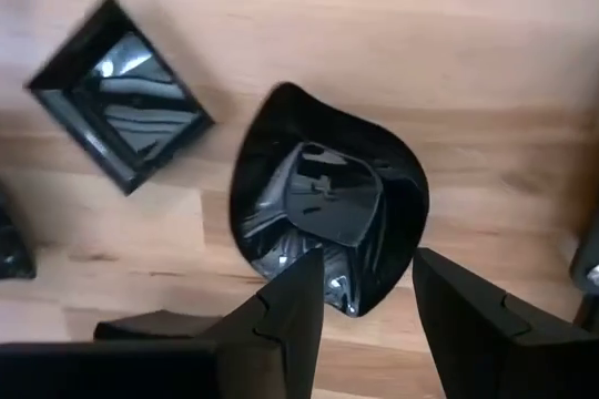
Is a right pan the correct fix for the square plate at 122,94 being off-centre?
no
Going by the picture, should the square plate at 122,94 be shifted right or left to make it less off-centre?
right
